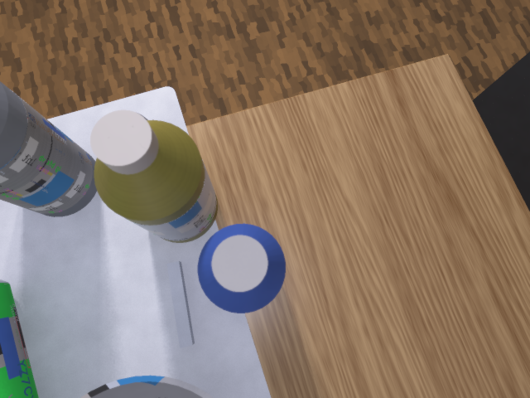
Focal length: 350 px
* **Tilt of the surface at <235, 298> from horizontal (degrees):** 58
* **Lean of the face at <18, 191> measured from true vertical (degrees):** 0
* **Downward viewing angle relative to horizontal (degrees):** 75
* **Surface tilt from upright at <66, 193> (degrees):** 0
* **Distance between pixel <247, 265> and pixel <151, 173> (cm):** 7.2
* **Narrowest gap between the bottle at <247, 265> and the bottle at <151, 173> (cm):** 2.2
